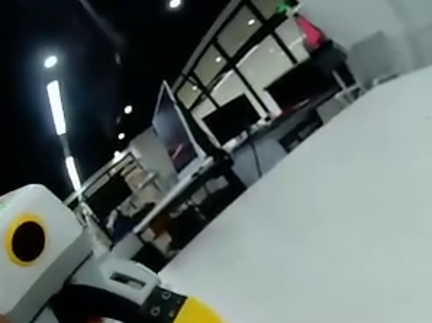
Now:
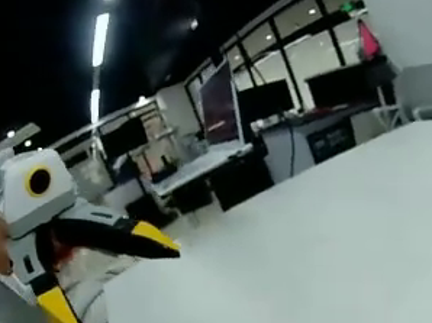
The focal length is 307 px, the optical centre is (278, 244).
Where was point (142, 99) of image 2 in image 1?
[117, 154]
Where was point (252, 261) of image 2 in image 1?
[228, 264]
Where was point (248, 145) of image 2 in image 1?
[209, 159]
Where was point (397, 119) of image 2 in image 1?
[358, 94]
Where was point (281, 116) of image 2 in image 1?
[250, 130]
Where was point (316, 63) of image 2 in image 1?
[270, 69]
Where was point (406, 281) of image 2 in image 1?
[382, 228]
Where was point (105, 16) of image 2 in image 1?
[54, 84]
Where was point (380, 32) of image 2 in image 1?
[318, 19]
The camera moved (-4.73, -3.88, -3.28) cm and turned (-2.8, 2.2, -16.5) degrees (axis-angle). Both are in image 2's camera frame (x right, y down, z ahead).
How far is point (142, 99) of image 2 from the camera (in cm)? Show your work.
Match in image 1: (117, 154)
Lens distortion: too large to triangulate
Depth: about 374.0 cm
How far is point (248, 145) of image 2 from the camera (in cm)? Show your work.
Match in image 1: (209, 159)
Lens distortion: small
Corrected for the turn = (209, 159) rotated by (2.8, -2.2, 16.5) degrees = (225, 124)
Shift in x = 225 - 248 = -23 px
Pixels from centre = 225 - 278 = -53 px
Depth = (focal length * move right - pixels from centre * move ahead) / shift = (307 * (-4.73) - (-53) * (-3.28)) / (-23) = (-1452.11 - 173.84) / (-23) = -1625.95 / (-23) = 70.7 cm
